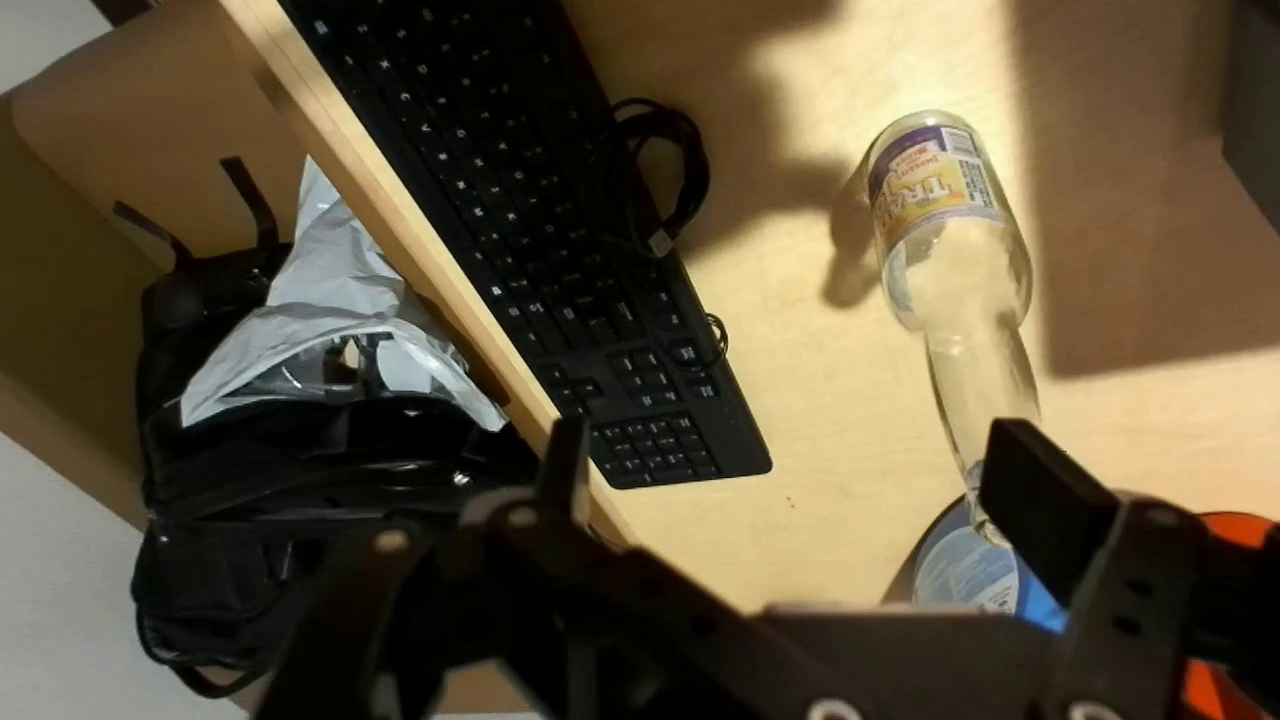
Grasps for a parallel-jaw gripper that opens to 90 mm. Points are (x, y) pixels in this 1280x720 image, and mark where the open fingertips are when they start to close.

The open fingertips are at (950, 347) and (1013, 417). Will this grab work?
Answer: No

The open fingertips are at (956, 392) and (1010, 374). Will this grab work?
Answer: No

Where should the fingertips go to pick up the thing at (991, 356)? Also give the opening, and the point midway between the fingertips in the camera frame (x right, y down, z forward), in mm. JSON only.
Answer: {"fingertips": [[897, 401], [1059, 340]], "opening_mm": 68, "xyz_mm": [139, 5, 311]}

